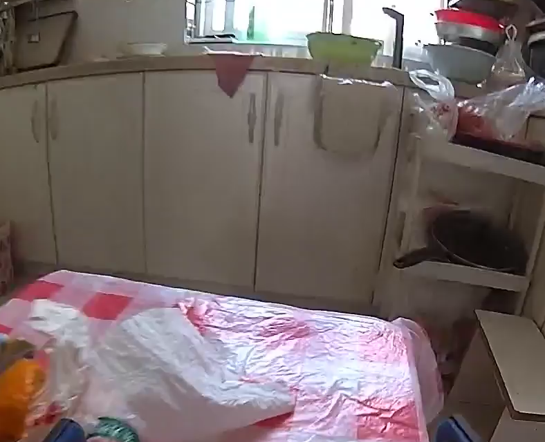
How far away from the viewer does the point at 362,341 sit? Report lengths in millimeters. 447 mm
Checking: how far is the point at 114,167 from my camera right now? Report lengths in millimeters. 1276 mm
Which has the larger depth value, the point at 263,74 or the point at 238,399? the point at 263,74
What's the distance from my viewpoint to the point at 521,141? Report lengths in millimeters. 874 mm
